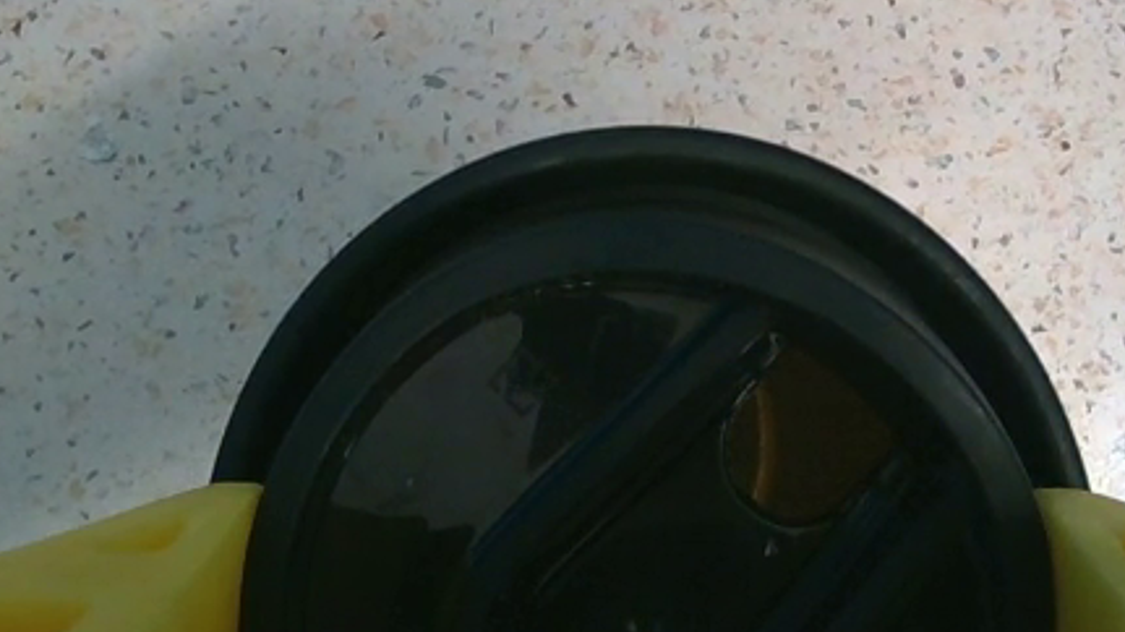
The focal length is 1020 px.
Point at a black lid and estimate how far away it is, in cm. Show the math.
Location: (646, 507)
Opposite edges: (220, 466), (1076, 466)
Size in the image = 1076 - 220 = 856 px
Actual size ≈ 8.0 cm
Depth = focal length * actual size / size in the image = 1020 * 8.0 / 856 = 9.5 cm
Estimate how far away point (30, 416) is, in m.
0.208
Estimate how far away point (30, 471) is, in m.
0.207
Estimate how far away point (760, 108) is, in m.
0.221
